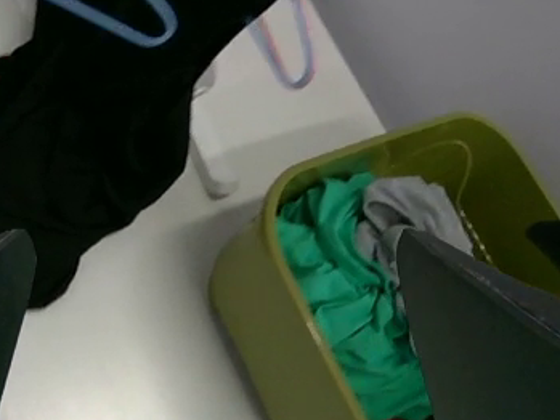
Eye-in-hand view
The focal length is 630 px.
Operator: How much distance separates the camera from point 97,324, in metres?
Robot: 0.577
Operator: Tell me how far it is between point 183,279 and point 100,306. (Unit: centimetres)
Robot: 9.4
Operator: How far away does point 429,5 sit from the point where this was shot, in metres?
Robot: 0.870
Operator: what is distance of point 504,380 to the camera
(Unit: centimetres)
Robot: 10.0
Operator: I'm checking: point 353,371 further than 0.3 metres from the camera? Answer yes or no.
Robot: yes
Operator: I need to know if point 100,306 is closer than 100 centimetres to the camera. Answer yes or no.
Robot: yes
